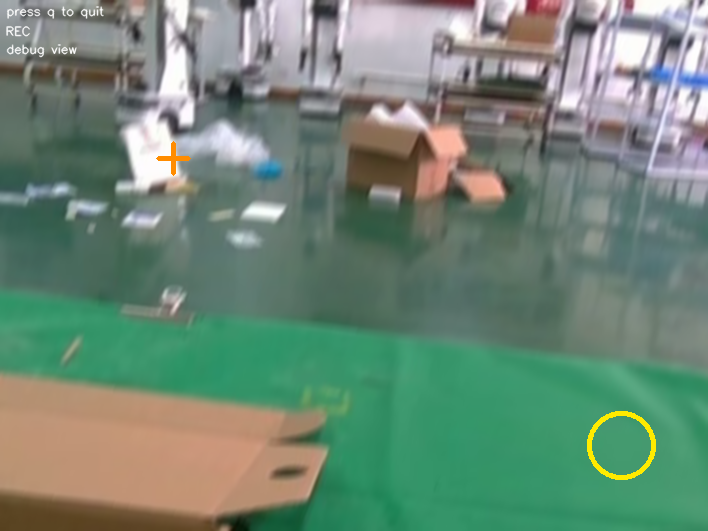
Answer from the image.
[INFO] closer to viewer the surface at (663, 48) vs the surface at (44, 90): The surface at (663, 48).
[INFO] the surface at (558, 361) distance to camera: 0.7 m.
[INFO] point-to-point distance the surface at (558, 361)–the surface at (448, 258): 2.7 m.
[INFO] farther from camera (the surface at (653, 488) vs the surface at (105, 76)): The surface at (105, 76).
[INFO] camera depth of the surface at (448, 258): 3.4 m.
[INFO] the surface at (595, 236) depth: 3.9 m.
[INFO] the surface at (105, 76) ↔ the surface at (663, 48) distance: 4.1 m.
